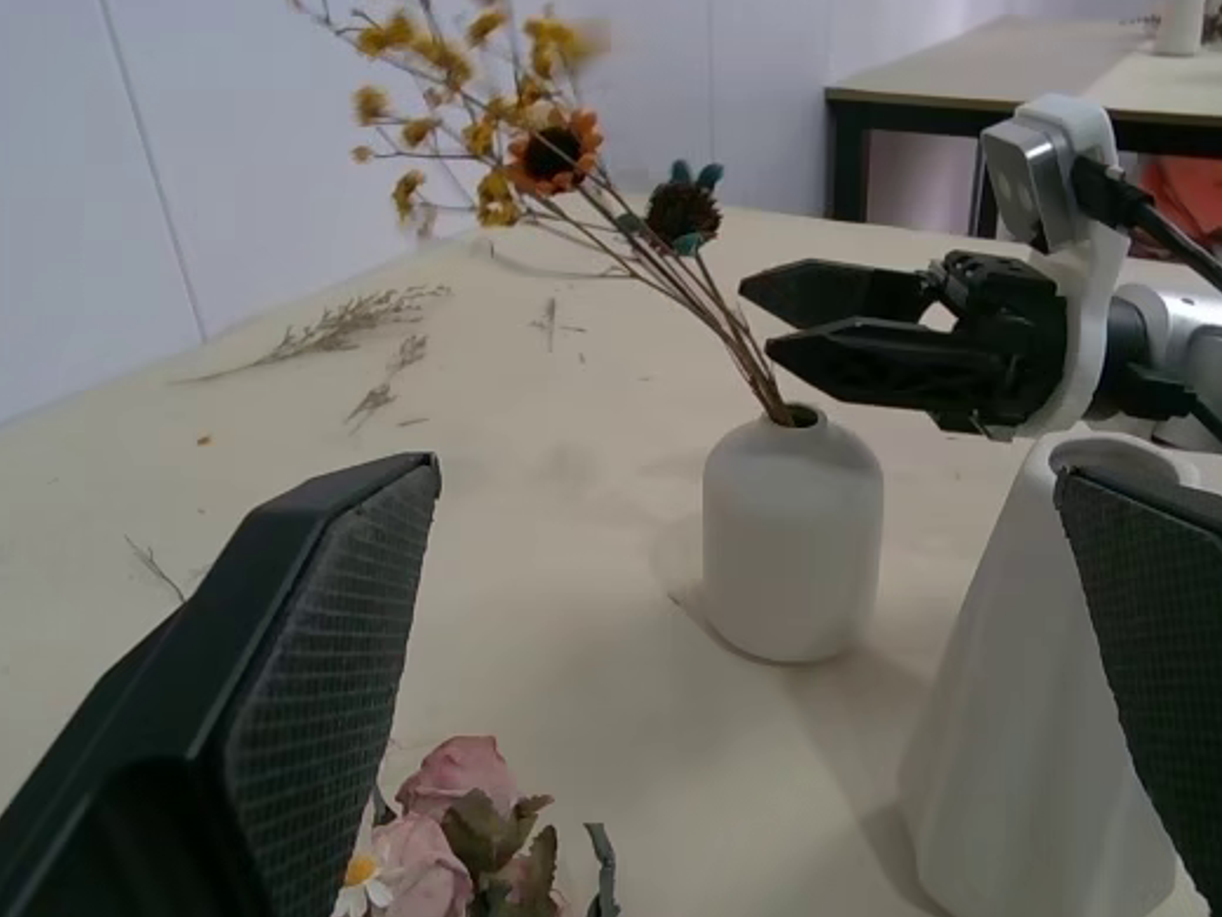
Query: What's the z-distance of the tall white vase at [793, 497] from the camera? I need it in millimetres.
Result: ~342 millimetres
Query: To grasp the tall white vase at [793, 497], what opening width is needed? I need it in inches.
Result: ~2.7 inches
